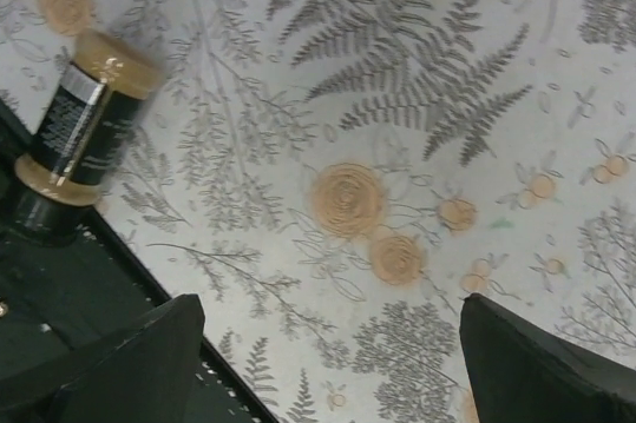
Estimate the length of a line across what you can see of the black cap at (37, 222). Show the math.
Actual size ≈ 2.3 cm
Edges: (31, 241), (46, 198)
Size in the image = √((46 - 31)² + (241 - 198)²) = 46 px
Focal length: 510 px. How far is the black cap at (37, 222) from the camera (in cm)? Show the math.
Distance from the camera = focal length × actual size / size in the image = 510 × 2.3 / 46 = 25.5 cm
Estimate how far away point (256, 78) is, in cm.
25.8
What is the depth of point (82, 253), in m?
0.288
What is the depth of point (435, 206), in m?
0.265
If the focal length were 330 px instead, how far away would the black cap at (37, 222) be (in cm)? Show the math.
Distance from the camera = focal length × actual size / size in the image = 330 × 2.3 / 46 = 16.5 cm
